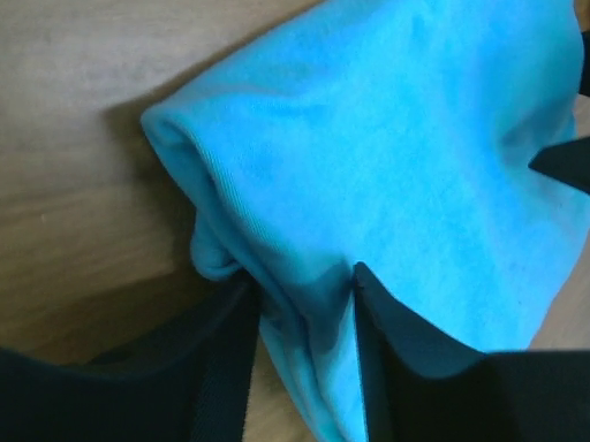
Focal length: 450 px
does the spot at (249, 238) sit further than 25 centimetres away from the lens
Reply YES or NO. NO
depth from camera for the spot at (304, 310)
In cm, please. 13.9 centimetres
From the camera's viewpoint, is the spot at (415, 265) closer in than the spot at (93, 324)? Reply YES or NO. NO
is the spot at (241, 111) nearer to camera compared to the spot at (319, 363)
Reply YES or NO. YES
In this picture, how far from the camera is the spot at (483, 234), in cm? 20.4 centimetres
